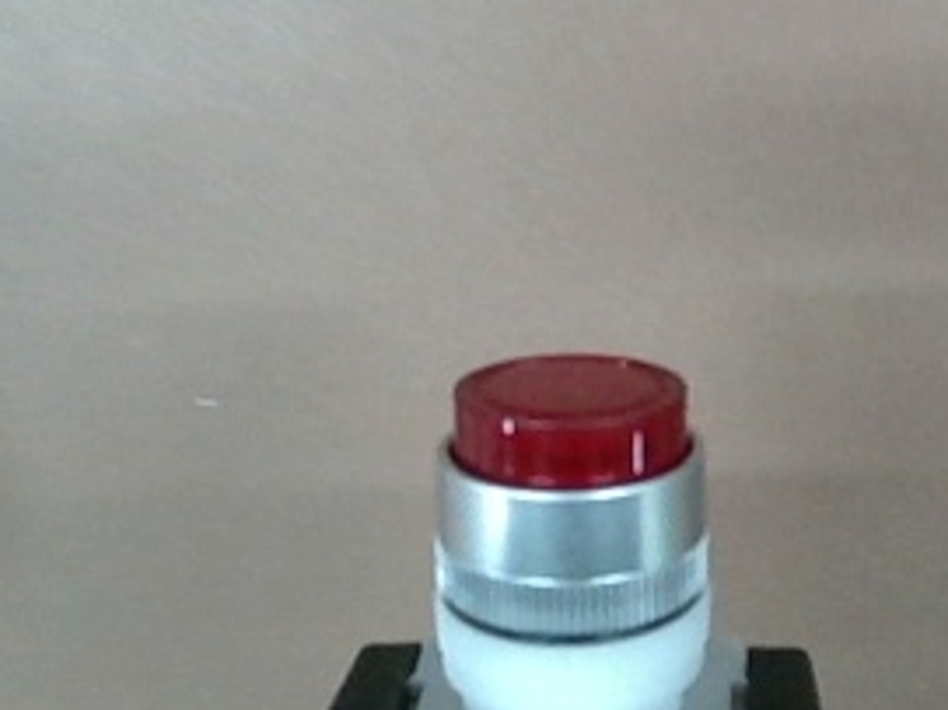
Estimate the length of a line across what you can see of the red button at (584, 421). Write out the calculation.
Physical size ≈ 2.3 cm
Edges: (456, 421), (683, 421)
Size in the image = 683 - 456 = 227 px
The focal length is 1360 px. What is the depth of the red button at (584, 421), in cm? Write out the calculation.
Depth = focal length · physical size / size in the image = 1360 · 2.3 / 227 = 13.8 cm
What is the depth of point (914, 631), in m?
0.257
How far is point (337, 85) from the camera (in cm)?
24.3
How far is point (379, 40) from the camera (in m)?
0.241
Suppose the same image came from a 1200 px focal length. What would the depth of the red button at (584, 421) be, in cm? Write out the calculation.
Depth = focal length · physical size / size in the image = 1200 · 2.3 / 227 = 12.2 cm
